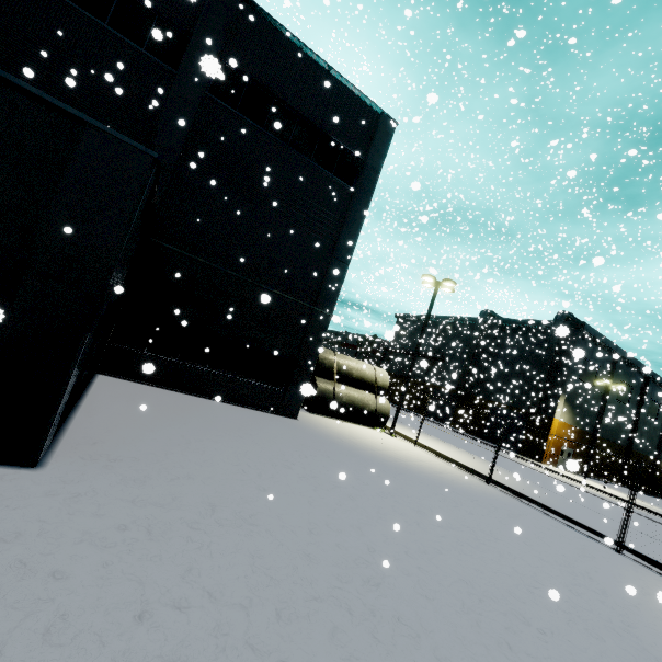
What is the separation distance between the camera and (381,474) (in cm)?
1134

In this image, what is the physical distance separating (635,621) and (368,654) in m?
6.55

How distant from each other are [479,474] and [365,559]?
13998 millimetres

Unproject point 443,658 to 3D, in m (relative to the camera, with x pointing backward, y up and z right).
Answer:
(-3.95, -3.80, 1.30)

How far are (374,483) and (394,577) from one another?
183 inches

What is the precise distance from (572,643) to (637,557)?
9906 mm

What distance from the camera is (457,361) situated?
165ft

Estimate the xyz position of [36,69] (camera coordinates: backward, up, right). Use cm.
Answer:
(-1121, 804, -907)

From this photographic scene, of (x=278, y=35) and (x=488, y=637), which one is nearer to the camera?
(x=488, y=637)

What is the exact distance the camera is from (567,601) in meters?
6.47

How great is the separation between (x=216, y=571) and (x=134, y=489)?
85.3 inches

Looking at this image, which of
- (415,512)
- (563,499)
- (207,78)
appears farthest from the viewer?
(563,499)

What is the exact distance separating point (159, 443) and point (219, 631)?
5.15 m

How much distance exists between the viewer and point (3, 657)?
101 inches

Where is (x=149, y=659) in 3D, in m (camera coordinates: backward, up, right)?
(-2.89, -2.74, -1.51)

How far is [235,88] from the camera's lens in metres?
14.1

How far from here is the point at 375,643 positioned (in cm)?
384

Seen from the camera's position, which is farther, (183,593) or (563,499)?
(563,499)

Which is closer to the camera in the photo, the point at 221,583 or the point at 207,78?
the point at 221,583

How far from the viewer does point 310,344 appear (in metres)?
16.0

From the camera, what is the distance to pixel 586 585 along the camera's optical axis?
24.7 feet

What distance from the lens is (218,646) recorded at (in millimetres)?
3203

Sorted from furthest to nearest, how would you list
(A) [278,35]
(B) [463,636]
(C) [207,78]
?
(A) [278,35] → (C) [207,78] → (B) [463,636]
